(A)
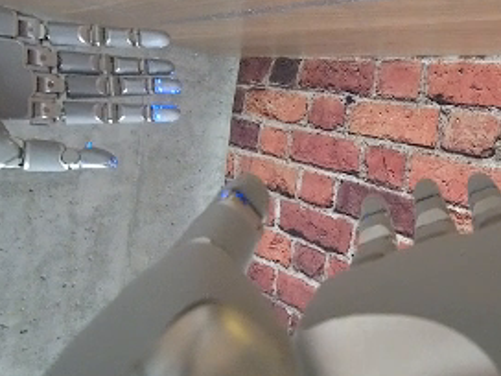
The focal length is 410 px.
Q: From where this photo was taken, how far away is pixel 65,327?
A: 99.0 centimeters
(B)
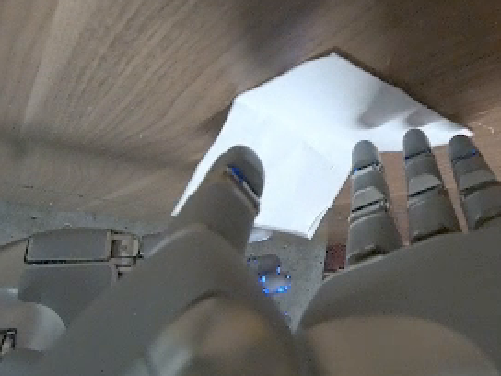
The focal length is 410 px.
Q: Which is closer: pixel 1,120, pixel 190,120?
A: pixel 190,120
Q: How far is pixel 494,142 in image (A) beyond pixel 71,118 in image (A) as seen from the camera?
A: 8.9 centimeters
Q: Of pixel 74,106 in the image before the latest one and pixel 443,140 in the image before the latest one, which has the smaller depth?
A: pixel 74,106 in the image before the latest one
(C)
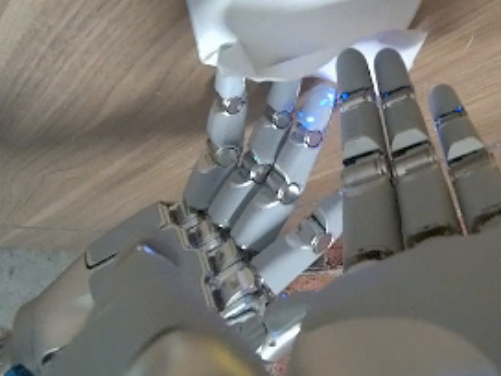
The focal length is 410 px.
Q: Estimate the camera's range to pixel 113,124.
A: 31.5 centimeters
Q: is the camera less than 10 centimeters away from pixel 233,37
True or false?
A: false
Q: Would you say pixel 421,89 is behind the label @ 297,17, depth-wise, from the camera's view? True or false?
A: true
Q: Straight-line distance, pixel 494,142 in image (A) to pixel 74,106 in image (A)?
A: 48.8 centimeters
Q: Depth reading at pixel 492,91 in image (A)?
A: 50.0 centimeters
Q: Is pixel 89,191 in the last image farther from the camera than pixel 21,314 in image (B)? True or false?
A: true
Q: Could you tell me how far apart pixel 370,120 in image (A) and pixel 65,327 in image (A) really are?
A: 72.4 centimeters
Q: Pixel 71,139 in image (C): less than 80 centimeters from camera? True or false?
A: true
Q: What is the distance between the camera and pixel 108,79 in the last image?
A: 25.6 centimeters
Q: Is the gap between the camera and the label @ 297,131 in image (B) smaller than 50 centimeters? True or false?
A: true
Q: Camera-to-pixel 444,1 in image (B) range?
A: 10.8 centimeters
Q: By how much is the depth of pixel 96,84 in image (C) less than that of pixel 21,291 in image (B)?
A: 5.2 centimeters
